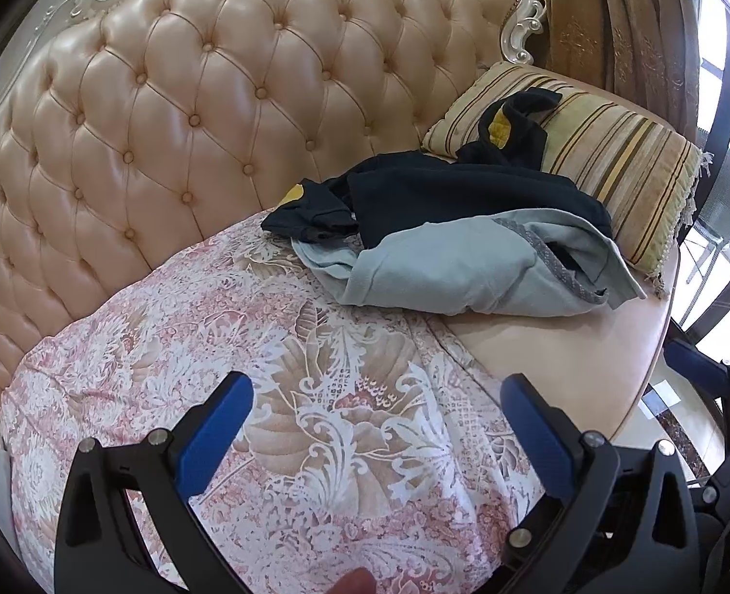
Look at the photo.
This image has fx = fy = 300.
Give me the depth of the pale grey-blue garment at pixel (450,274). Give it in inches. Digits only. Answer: 11.0
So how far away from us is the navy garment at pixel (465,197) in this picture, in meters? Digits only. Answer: 0.339
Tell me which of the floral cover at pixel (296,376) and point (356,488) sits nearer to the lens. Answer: point (356,488)
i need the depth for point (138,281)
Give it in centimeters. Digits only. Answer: 45.6
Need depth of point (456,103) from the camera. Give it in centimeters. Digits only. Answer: 55.3
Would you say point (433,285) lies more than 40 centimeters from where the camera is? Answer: No
